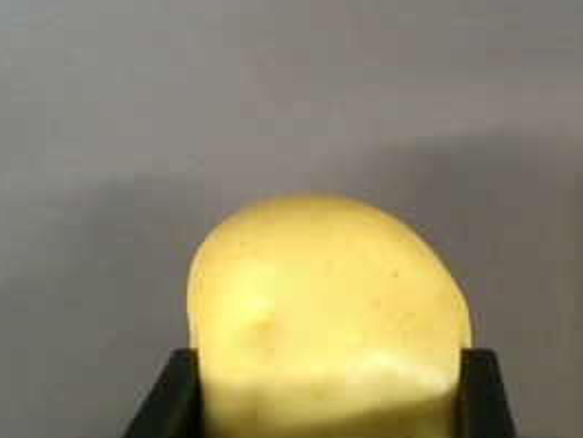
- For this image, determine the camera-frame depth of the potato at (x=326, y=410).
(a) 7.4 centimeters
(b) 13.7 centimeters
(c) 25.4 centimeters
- (b)
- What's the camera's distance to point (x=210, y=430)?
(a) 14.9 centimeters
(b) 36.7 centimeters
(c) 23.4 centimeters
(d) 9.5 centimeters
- (a)
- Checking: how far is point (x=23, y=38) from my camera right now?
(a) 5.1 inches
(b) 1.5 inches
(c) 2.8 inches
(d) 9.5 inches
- (d)
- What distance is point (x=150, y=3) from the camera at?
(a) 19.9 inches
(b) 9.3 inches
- (b)
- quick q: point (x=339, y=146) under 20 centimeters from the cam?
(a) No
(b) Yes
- (a)
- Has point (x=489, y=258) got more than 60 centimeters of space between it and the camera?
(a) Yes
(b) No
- (b)
